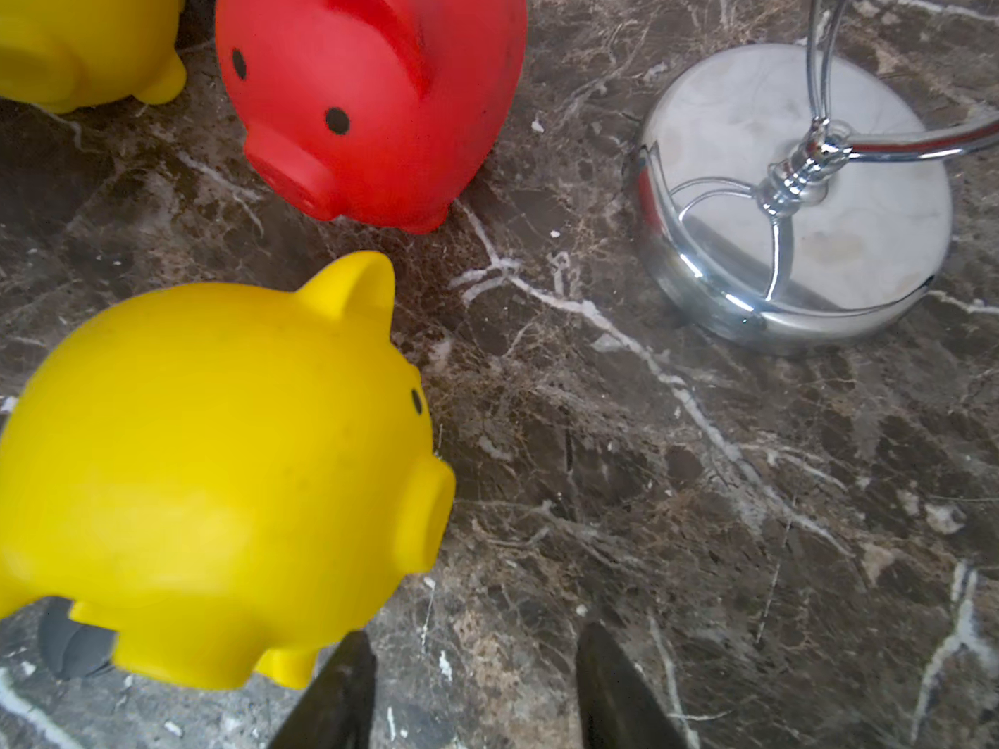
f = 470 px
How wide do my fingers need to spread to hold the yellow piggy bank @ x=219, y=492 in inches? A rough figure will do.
About 4 inches across.

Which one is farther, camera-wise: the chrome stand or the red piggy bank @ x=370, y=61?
The chrome stand is farther.

